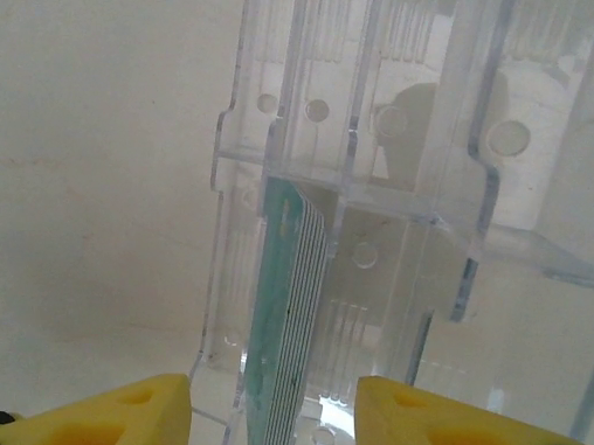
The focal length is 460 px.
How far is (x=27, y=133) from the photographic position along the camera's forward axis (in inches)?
8.00

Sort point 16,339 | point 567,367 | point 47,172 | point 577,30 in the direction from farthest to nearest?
1. point 16,339
2. point 47,172
3. point 567,367
4. point 577,30

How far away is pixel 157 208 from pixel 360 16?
0.359 feet

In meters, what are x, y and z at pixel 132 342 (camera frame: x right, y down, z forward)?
(-0.078, 0.057, 0.212)

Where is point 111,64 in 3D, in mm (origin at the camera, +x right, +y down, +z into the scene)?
(-77, -65, 186)

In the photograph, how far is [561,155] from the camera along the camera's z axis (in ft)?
0.50

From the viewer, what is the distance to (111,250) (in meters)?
0.20

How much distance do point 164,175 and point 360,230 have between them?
8.4cm

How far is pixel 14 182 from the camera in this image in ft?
0.69

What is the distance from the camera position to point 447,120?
0.523 feet

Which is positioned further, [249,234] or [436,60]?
[249,234]

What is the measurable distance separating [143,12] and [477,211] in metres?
0.15

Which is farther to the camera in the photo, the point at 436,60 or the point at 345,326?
the point at 345,326

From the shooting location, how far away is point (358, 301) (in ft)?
0.59

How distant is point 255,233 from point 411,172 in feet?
0.21

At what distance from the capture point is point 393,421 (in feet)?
0.24

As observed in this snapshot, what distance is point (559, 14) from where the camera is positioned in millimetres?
145
